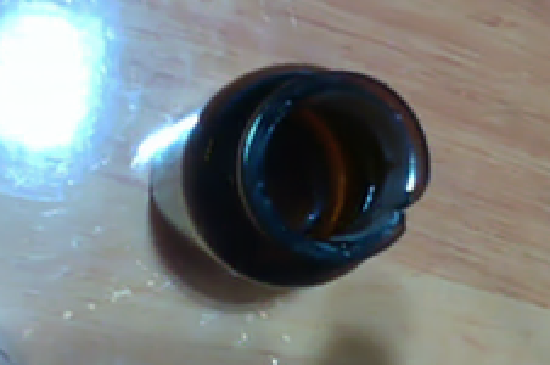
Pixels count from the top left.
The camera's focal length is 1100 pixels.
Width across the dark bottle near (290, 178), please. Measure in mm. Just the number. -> 57
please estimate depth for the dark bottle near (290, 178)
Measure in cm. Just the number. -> 24.9
